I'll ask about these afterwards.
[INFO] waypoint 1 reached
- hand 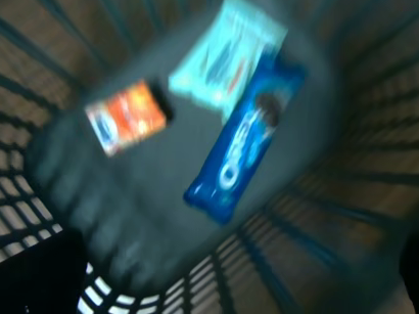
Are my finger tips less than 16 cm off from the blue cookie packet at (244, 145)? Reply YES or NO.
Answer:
NO
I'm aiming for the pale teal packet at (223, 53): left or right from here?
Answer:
left
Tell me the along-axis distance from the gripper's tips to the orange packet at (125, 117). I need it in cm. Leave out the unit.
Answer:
25.7
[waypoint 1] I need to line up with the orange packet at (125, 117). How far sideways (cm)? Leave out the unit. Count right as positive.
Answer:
-12.6
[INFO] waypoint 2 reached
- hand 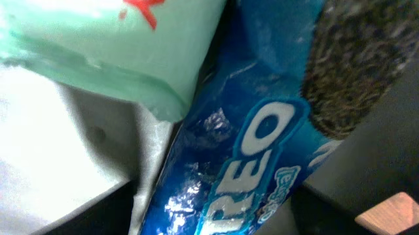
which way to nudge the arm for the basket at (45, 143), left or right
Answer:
left
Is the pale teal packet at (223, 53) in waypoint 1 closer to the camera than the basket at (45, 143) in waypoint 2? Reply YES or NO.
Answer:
NO
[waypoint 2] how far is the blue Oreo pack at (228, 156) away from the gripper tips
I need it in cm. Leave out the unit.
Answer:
4.2
